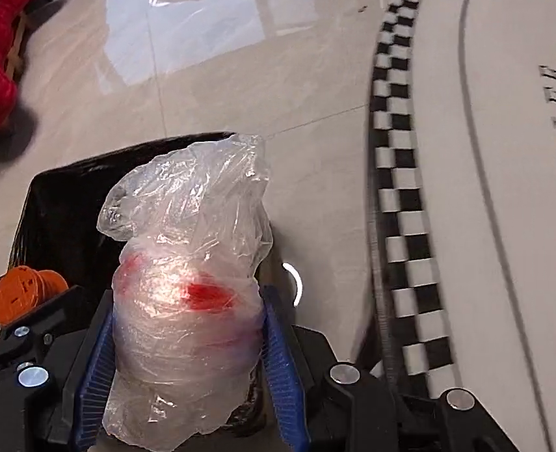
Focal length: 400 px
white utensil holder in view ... 0.
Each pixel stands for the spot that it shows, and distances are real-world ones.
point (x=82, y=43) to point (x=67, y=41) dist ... 3.2 inches.
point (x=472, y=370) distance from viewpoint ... 5.5 inches.
